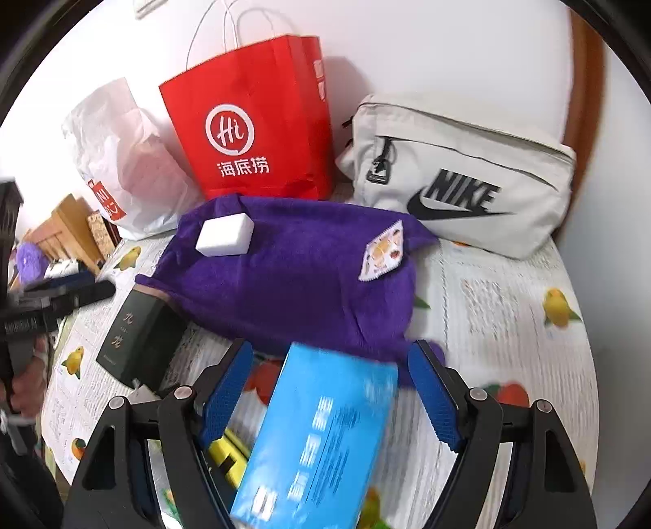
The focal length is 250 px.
Find the depth of the spot at pixel column 409, row 462.
Answer: The camera sees the spot at pixel column 409, row 462 at a depth of 0.166 m.
Of the two, the spot at pixel column 408, row 178 and the spot at pixel column 206, row 208, which one is farther back?
Answer: Comparing how far the spot at pixel column 408, row 178 and the spot at pixel column 206, row 208 are from the camera, the farther is the spot at pixel column 206, row 208.
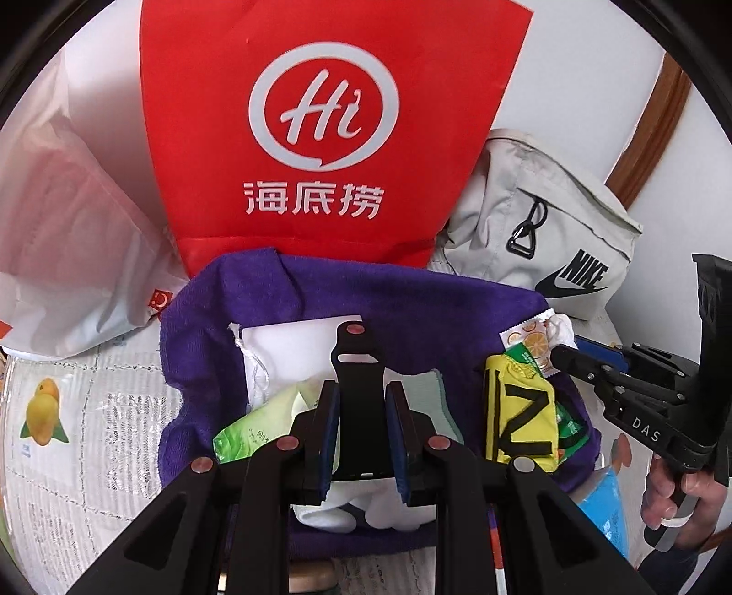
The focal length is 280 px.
Find the depth of the spot at pixel column 183, row 212.
Answer: The camera sees the spot at pixel column 183, row 212 at a depth of 0.165 m.
Of the two, the spot at pixel column 360, row 246 and the spot at pixel column 499, row 453, which one is farther back?
Answer: Comparing how far the spot at pixel column 360, row 246 and the spot at pixel column 499, row 453 are from the camera, the farther is the spot at pixel column 360, row 246.
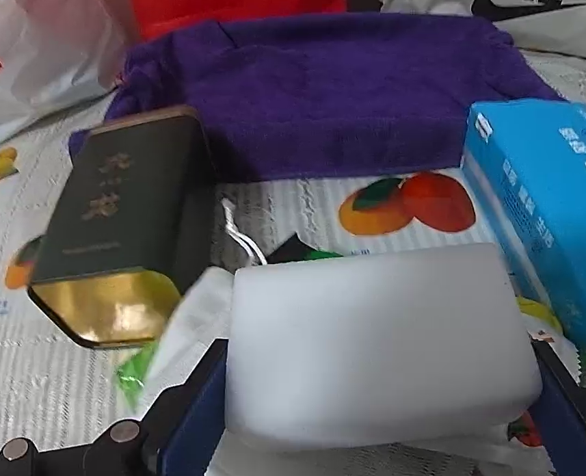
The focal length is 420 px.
Find the depth of the spot at pixel column 330, row 122.
Answer: The camera sees the spot at pixel column 330, row 122 at a depth of 0.252 m.
Of the two, the spot at pixel column 81, row 42 and the spot at pixel column 360, row 455, which one is farther back?
Answer: Comparing how far the spot at pixel column 81, row 42 and the spot at pixel column 360, row 455 are from the camera, the farther is the spot at pixel column 81, row 42.
